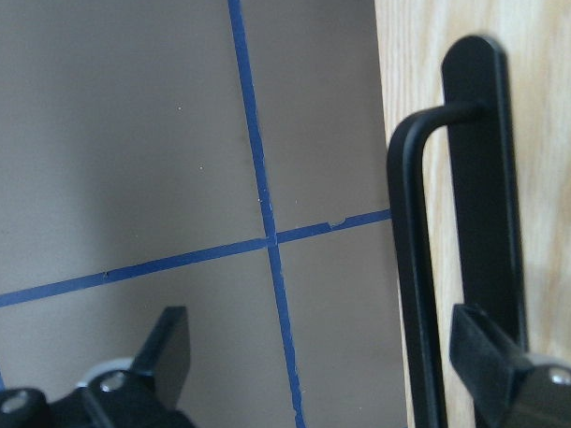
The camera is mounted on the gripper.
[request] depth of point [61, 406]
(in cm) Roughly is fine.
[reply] 10 centimetres.
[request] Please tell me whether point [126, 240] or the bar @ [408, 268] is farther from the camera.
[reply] Point [126, 240].
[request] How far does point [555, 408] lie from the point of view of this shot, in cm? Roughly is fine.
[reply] 9 centimetres.
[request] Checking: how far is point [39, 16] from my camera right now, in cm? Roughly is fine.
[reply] 31 centimetres.
